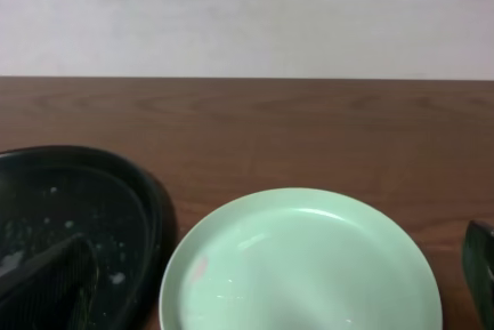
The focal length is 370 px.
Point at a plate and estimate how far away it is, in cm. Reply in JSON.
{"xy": [296, 260], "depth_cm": 29.9}
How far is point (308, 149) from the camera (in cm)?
45.1
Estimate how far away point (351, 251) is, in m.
0.30
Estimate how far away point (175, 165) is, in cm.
44.0
